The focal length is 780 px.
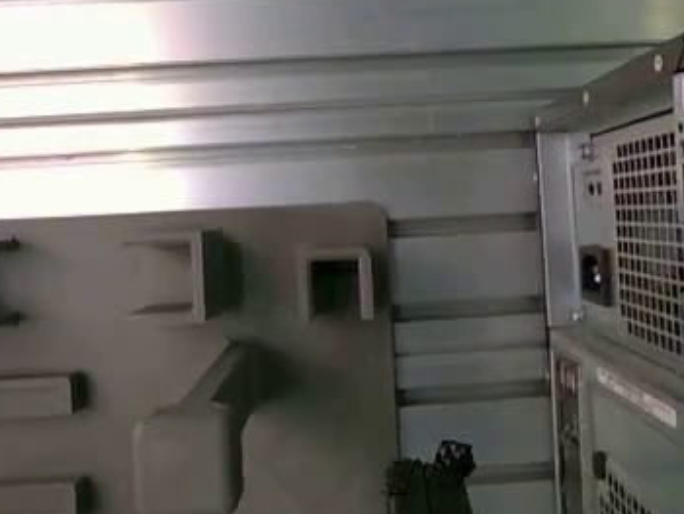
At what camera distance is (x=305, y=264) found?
32.4 centimetres

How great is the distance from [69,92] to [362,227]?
0.499ft

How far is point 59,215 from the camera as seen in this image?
14.29 inches

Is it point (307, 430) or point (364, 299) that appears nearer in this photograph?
point (364, 299)

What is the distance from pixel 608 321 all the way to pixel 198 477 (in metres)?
0.181

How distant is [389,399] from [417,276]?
5.9cm

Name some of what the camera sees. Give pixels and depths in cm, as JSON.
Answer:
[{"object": "fixture", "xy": [284, 378], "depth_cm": 36.5}]

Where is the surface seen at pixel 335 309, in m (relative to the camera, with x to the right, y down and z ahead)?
(-0.003, 0.024, 0.363)

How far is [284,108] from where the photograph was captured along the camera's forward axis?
0.365 m

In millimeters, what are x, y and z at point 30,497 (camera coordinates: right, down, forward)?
(-138, 106, 358)

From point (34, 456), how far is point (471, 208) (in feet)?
0.760

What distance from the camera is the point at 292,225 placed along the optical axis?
36.2cm

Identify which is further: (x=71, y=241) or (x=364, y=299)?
(x=71, y=241)

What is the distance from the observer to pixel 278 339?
0.364m

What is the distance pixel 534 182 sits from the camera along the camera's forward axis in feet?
1.201

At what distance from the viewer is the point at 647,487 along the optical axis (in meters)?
0.250

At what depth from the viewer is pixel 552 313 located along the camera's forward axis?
1.179ft
